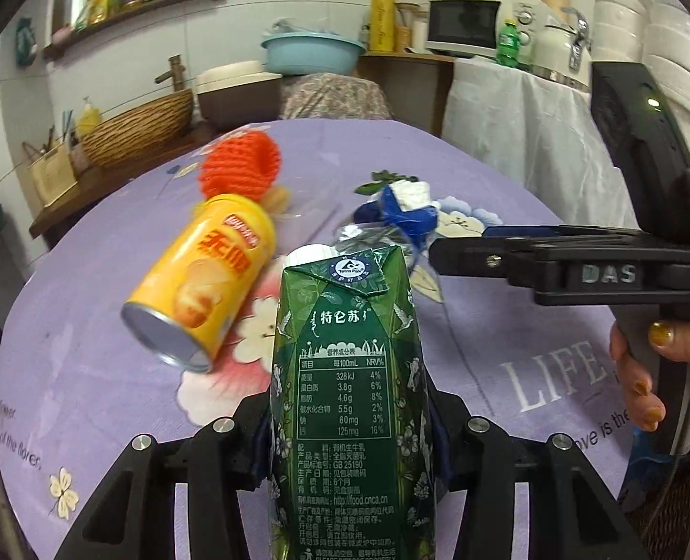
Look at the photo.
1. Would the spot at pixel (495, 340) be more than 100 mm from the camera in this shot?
yes
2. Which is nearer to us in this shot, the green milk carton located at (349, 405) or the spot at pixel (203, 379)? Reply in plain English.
The green milk carton located at (349, 405), by the look of it.
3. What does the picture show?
A green drink carton in front of a black gripper on a purple floral tablecloth, with a yellow can and other items behind it.
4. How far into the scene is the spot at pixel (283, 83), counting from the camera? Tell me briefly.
Around 764 mm.
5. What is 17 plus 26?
43
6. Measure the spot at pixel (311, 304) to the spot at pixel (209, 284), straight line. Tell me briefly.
92 mm or so.
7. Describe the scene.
A green carton with white Chinese text stands close to the camera, between black gripper parts, at a table with a purple floral cloth. A yellow can, a bright orange-red mesh item and a blue and white package lie behind it, while a hand holds a black device marked DAS on the right. In the background are a wicker basket, a blue basin, a microwave and a kettle.
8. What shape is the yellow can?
A cylinder
